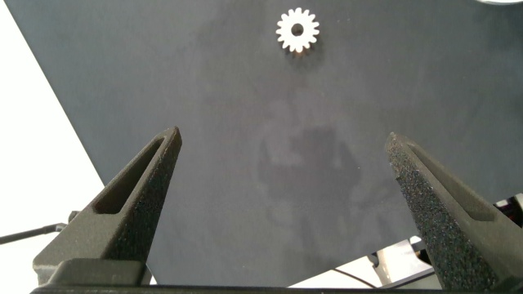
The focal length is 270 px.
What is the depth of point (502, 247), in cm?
7.0
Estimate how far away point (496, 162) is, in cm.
32.6
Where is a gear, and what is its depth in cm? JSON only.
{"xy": [297, 31], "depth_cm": 33.4}
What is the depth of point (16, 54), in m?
0.41
